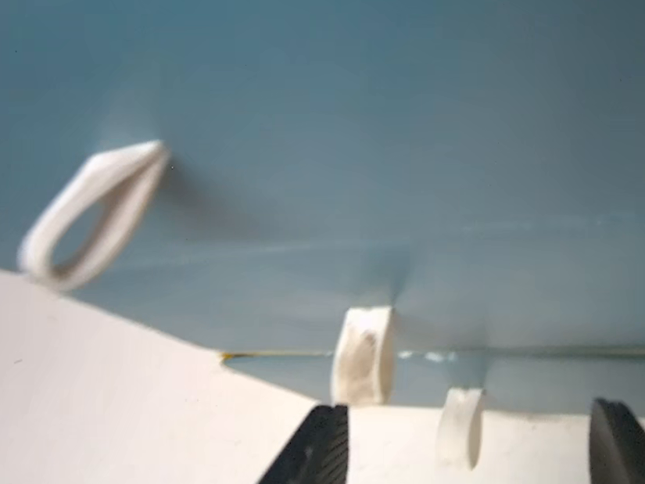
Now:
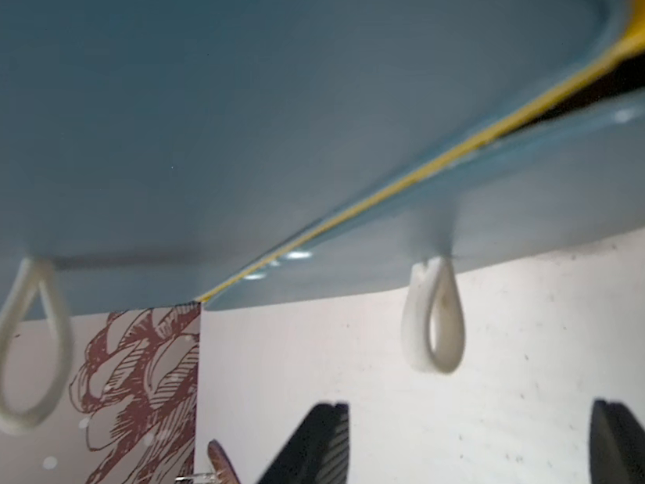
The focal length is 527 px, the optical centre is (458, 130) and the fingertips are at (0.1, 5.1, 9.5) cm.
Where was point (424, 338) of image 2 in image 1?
[464, 442]
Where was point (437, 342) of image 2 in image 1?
[468, 447]
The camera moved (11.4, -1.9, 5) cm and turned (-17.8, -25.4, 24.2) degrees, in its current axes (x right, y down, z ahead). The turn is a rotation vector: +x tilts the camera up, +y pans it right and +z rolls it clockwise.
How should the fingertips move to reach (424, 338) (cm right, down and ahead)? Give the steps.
Match in image 1: (464, 442)
Lens distortion: small
With the camera's turn undone = (464, 442) rotated by (17.8, 25.4, -24.2) degrees = (798, 202)
Shift in x = 798 - 424 = 374 px
Pixels from centre = 798 - 458 = 340 px
Depth = (focal length * move right - pixels from centre * move ahead) / shift = (527 * 11.4 - 340 * 5) / 374 = (6007.8 - 1700) / 374 = 4307.8 / 374 = 11.5 cm
Right of the camera: about -0.8 cm
Down from the camera: about 4.3 cm
From the fingertips = (right, down, depth) - fingertips = (-0.8, 4.3, 11.5) - (0.1, 5.1, 9.5) = (-0.9, -0.8, 2.0) cm
If I closed now, would that point be between the fingertips? no
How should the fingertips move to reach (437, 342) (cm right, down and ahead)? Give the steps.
Match in image 1: (468, 447)
Lens distortion: small
With the camera's turn undone = (468, 447) rotated by (17.8, 25.4, -24.2) degrees = (804, 206)
Shift in x = 804 - 437 = 367 px
Pixels from centre = 804 - 458 = 346 px
Depth = (focal length * move right - pixels from centre * move ahead) / shift = (527 * 11.4 - 346 * 5) / 367 = (6007.8 - 1730) / 367 = 4277.8 / 367 = 11.7 cm
Right of the camera: about -0.5 cm
Down from the camera: about 4.4 cm
From the fingertips = (right, down, depth) - fingertips = (-0.5, 4.4, 11.7) - (0.1, 5.1, 9.5) = (-0.6, -0.7, 2.2) cm
If I closed now, would that point be between the fingertips? no
